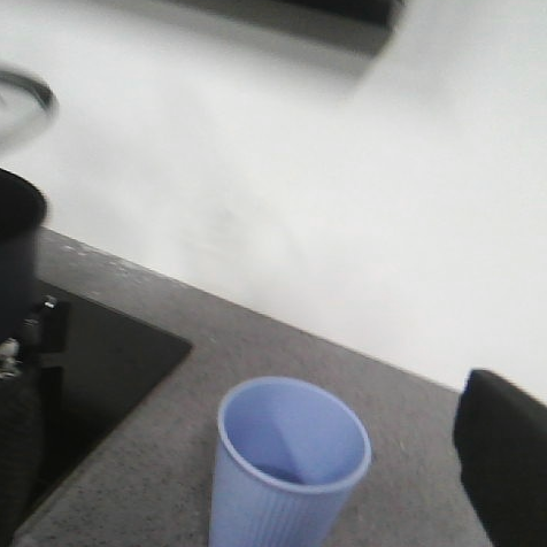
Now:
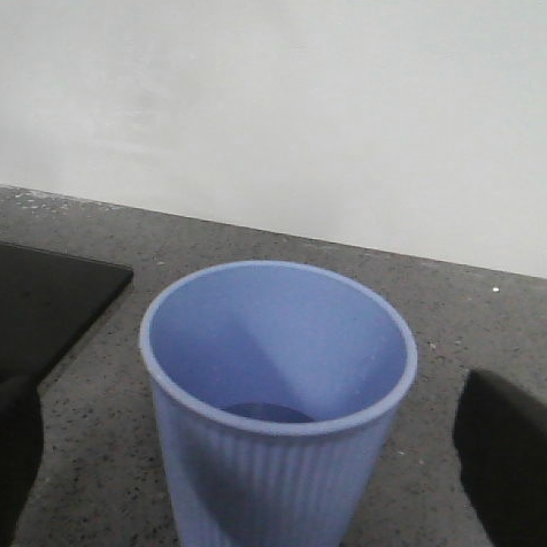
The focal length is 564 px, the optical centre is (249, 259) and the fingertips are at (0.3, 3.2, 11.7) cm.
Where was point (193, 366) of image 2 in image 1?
[239, 438]
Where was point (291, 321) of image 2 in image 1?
[303, 420]
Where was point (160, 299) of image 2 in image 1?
[232, 394]
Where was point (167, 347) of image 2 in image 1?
[232, 425]
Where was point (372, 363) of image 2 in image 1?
[345, 454]
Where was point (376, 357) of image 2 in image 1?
[348, 451]
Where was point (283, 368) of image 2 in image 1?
[291, 447]
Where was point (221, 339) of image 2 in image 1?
[260, 424]
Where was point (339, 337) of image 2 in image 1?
[329, 434]
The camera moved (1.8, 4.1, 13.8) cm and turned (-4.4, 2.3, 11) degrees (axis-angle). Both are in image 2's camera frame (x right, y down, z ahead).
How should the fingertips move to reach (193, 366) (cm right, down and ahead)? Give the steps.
Same point in image 1: (239, 438)
Lens distortion: small
Without the rotation = (239, 438) rotated by (4.4, -2.3, -11) degrees = (246, 392)
Parallax in x = 246 - 193 = 53 px
Pixels from centre = 246 - 249 = -3 px
Depth = (focal length * move right - pixels from centre * move ahead) / parallax = (564 * 1.8 - (-3) * 13.8) / 53 = (1015.2 - (-41.4)) / 53 = 1056.6 / 53 = 19.9 cm
Right of the camera = (x - centre x) * depth / focal length = (193 - 249) * 19.9 / 564 = -2.0 cm
Down from the camera = (y - centre y) * depth / focal length = (366 - 259) * 19.9 / 564 = 3.8 cm
From the fingertips = (right, down, depth) - fingertips = (-2.0, 3.8, 19.9) - (0.3, 3.2, 11.7) = (-2.3, 0.6, 8.2) cm
Between the fingers? no
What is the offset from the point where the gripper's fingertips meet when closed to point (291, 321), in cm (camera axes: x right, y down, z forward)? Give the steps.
Same point in image 1: (303, 420)
Lens distortion: small
Without the rotation = (303, 420) rotated by (4.4, -2.3, -11) degrees = (305, 363)
Parallax in y = 363 - 321 = 42 px
Pixels from centre = 363 - 259 = 104 px
Depth = (focal length * move down - pixels from centre * move ahead) / parallax = (564 * 4.1 - 104 * 13.8) / 42 = (2312.4 - 1435.2) / 42 = 877.2 / 42 = 20.9 cm
Right of the camera = (x - centre x) * depth / focal length = (291 - 249) * 20.9 / 564 = 1.6 cm
Down from the camera = (y - centre y) * depth / focal length = (321 - 259) * 20.9 / 564 = 2.3 cm
From the fingertips = (right, down, depth) - fingertips = (1.6, 2.3, 20.9) - (0.3, 3.2, 11.7) = (1.3, -0.9, 9.2) cm
Between the fingers? no
